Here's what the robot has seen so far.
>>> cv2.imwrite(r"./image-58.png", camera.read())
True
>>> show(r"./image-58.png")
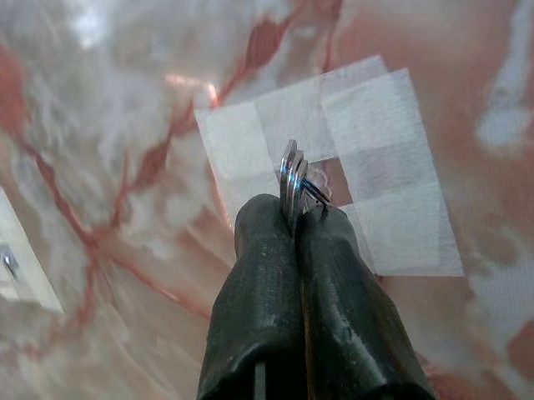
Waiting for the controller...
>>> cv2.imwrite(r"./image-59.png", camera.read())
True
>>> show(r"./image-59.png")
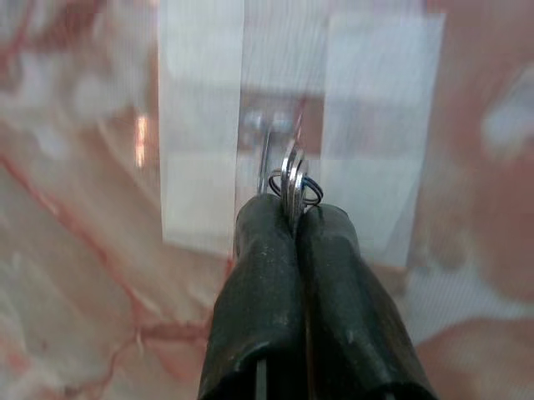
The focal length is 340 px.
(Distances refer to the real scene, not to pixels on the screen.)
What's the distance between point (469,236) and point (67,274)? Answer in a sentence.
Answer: Between point (469,236) and point (67,274), the distance is 19.2 cm.
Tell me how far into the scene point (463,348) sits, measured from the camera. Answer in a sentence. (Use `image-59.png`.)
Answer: The camera is separated from point (463,348) by 13.1 cm.
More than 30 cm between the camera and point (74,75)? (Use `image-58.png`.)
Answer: no
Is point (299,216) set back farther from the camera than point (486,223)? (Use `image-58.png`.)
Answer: no
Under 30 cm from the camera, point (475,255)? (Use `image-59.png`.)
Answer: yes
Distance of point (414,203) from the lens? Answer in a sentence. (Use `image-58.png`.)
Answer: The scene depth at point (414,203) is 13.6 cm.
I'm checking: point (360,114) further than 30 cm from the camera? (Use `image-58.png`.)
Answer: no
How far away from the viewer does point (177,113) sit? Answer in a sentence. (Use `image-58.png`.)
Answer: From the lens, point (177,113) is about 17.3 cm away.
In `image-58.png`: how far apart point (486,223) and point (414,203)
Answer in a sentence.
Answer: Point (486,223) and point (414,203) are 2.7 cm apart.
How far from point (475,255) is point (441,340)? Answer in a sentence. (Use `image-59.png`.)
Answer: Point (441,340) and point (475,255) sit about 3.9 cm from each other.
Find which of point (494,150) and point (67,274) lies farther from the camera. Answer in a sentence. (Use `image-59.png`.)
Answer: Of point (494,150) and point (67,274), the one farther from the camera is point (67,274).
